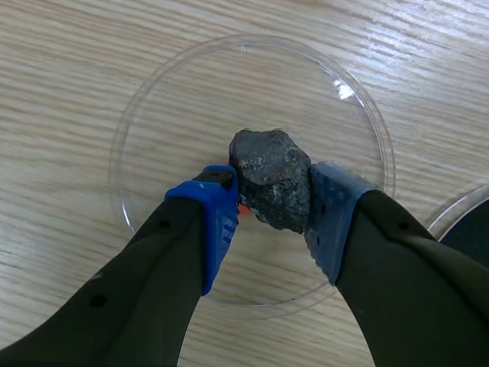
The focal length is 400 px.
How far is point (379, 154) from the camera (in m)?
0.14
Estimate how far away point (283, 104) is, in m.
0.14
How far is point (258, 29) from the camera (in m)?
0.14
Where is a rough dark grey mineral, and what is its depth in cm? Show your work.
Location: (272, 168)
Endpoints: (268, 223), (270, 130)
Apparent size = √((270 - 268)² + (223 - 130)²) = 93 px
Actual size ≈ 3.3 cm
Depth = focal length × actual size / apparent size = 400 × 3.3 / 93 = 14.2 cm
